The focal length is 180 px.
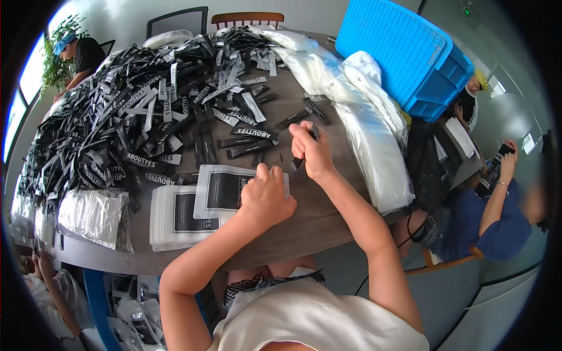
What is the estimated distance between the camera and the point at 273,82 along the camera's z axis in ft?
1.82

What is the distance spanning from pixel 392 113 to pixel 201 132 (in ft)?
1.70

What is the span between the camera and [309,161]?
30.1 centimetres

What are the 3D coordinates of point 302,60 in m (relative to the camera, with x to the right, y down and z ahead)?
(0.081, -0.432, 0.568)

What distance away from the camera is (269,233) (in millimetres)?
335

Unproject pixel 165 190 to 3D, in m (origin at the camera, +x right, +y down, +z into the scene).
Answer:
(-0.249, 0.032, 0.328)

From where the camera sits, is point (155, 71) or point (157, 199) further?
point (155, 71)

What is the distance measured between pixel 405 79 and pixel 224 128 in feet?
2.06

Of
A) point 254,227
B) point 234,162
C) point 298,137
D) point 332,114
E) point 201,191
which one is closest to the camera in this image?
point 254,227

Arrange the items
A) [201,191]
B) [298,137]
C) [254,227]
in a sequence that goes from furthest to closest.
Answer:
[201,191]
[298,137]
[254,227]

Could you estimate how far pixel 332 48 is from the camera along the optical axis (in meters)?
0.87

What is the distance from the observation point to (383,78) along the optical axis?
0.56m

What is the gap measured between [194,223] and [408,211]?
522 millimetres

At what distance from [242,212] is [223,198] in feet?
0.29

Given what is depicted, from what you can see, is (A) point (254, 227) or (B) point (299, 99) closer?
(A) point (254, 227)

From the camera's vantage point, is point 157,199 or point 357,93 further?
point 357,93

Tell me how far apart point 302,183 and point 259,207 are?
0.15 metres

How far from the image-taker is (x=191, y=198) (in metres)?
0.34

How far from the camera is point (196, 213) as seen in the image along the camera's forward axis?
0.32 m

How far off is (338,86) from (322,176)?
0.981 feet

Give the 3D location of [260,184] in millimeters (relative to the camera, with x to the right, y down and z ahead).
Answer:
(-36, 16, 313)

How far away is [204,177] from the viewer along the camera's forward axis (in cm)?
35.8

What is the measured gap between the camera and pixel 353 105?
0.40m
